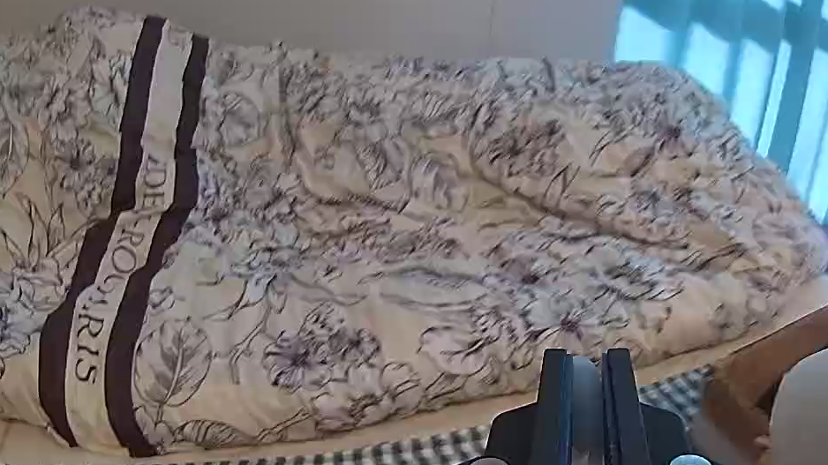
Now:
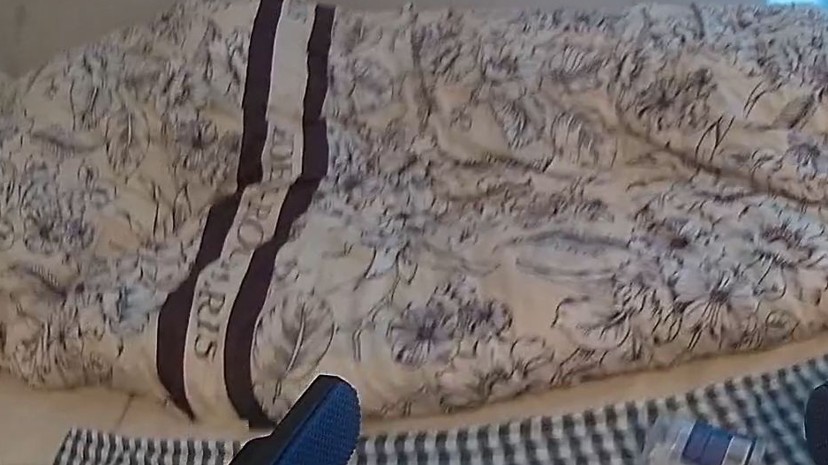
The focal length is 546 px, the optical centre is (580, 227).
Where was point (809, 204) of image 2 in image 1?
[649, 244]
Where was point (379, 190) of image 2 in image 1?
[245, 223]
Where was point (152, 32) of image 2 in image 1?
[38, 42]
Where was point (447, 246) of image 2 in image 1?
[313, 279]
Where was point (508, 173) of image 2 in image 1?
[367, 212]
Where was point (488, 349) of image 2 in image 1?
[359, 375]
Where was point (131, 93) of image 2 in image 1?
[13, 104]
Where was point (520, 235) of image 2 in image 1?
[382, 269]
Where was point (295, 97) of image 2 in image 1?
[169, 125]
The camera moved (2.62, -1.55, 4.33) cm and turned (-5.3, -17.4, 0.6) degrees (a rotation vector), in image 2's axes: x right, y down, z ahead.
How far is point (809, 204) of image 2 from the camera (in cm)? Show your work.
In image 1: (649, 244)
Lens distortion: too large to triangulate
Estimated depth ≈ 58.8 cm
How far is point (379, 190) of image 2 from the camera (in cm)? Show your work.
In image 1: (245, 223)
Lens distortion: too large to triangulate
Estimated depth ≈ 66.6 cm
